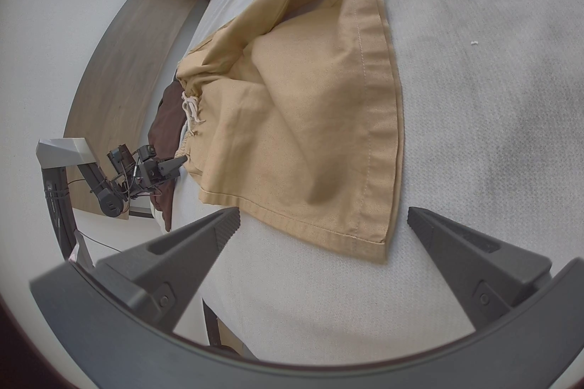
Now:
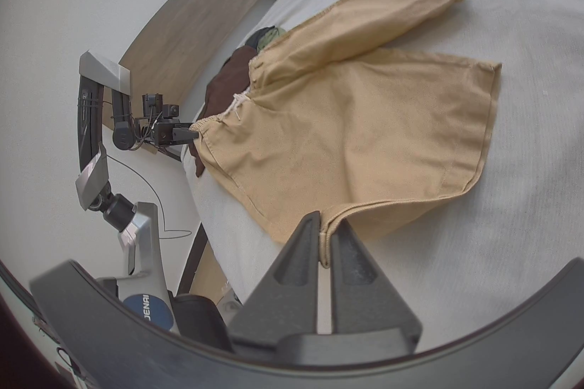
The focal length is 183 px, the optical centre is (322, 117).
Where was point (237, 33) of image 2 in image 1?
[169, 69]
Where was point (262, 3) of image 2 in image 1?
[186, 30]
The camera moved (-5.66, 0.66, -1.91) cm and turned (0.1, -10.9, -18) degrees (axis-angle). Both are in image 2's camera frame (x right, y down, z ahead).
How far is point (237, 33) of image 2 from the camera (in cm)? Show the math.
Same point in image 1: (169, 69)
Lens distortion: too large to triangulate
Depth ≈ 95.3 cm
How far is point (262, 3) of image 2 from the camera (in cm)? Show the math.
Same point in image 1: (186, 30)
Lens distortion: too large to triangulate
Depth ≈ 102.2 cm
